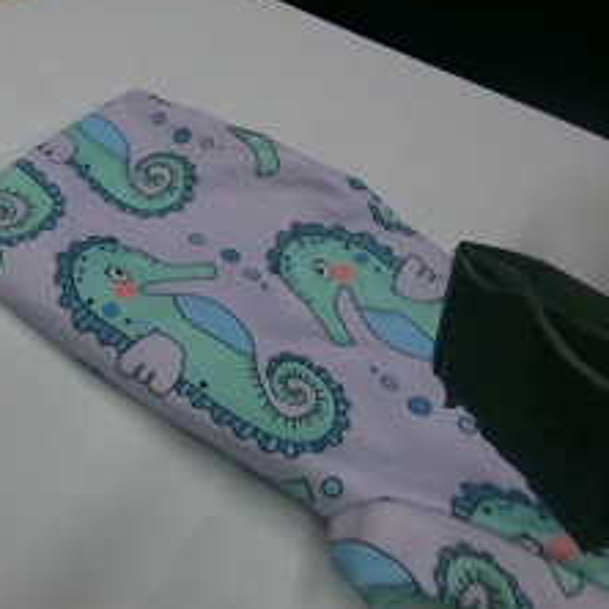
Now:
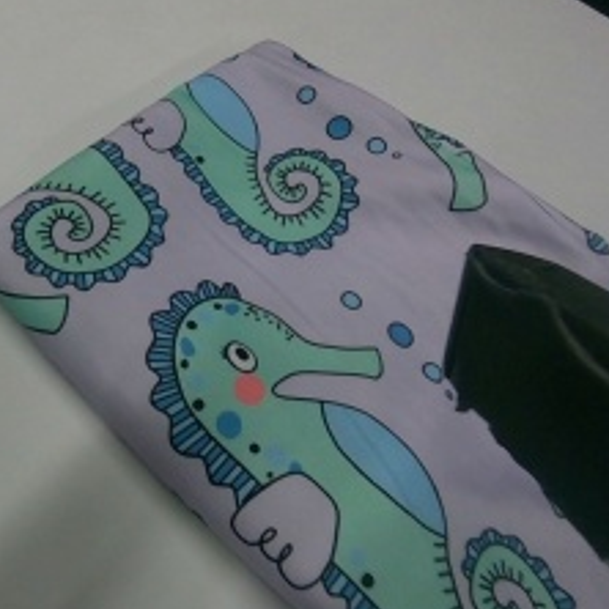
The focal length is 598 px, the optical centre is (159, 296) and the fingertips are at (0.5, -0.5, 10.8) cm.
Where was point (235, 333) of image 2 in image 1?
[114, 261]
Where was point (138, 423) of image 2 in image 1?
[49, 317]
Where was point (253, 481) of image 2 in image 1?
[128, 339]
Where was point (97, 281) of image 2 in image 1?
[20, 240]
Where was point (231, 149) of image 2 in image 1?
[110, 158]
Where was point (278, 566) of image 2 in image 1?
[147, 385]
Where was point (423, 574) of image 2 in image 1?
[240, 378]
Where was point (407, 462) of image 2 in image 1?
[230, 321]
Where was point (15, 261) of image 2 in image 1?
out of view
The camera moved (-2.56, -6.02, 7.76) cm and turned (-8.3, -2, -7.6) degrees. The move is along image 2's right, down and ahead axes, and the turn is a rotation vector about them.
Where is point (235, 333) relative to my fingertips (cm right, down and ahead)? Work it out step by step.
Match in image 1: (114, 261)
Lens distortion: small
With the camera's turn undone = (114, 261) rotated by (8.3, 2, 7.6) degrees = (145, 169)
Shift in y = 169 − 333 = -164 px
Pixels from centre = 169 − 296 = -127 px
Depth = (focal length × move down − pixels from centre × move ahead) / shift = (598 × (-6.02) − (-127) × 7.76) / (-164) = (-3599.96 − (-985.52)) / (-164) = -2614.44 / (-164) = 15.9 cm
Right of the camera = (x − centre x) × depth / focal length = (235 − 159) × 15.9 / 598 = 2.0 cm
Down from the camera = (y − centre y) × depth / focal length = (333 − 296) × 15.9 / 598 = 1.0 cm
From the fingertips = (right, down, depth) − fingertips = (2.0, 1.0, 15.9) − (0.5, -0.5, 10.8) = (1.5, 1.5, 5.1) cm
Is that point where the fingertips would close? no
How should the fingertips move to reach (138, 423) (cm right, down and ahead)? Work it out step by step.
Match in image 1: (49, 317)
Lens distortion: small
With the camera's turn undone = (49, 317) rotated by (8.3, 2, 7.6) degrees = (74, 217)
Shift in y = 217 − 423 = -206 px
Pixels from centre = 217 − 296 = -79 px
Depth = (focal length × move down − pixels from centre × move ahead) / shift = (598 × (-6.02) − (-79) × 7.76) / (-206) = (-3599.96 − (-613.04)) / (-206) = -2986.92 / (-206) = 14.5 cm
Right of the camera = (x − centre x) × depth / focal length = (138 − 159) × 14.5 / 598 = -0.5 cm
Down from the camera = (y − centre y) × depth / focal length = (423 − 296) × 14.5 / 598 = 3.1 cm
From the fingertips = (right, down, depth) − fingertips = (-0.5, 3.1, 14.5) − (0.5, -0.5, 10.8) = (-1.0, 3.6, 3.7) cm
Is that point where the fingertips would close? no
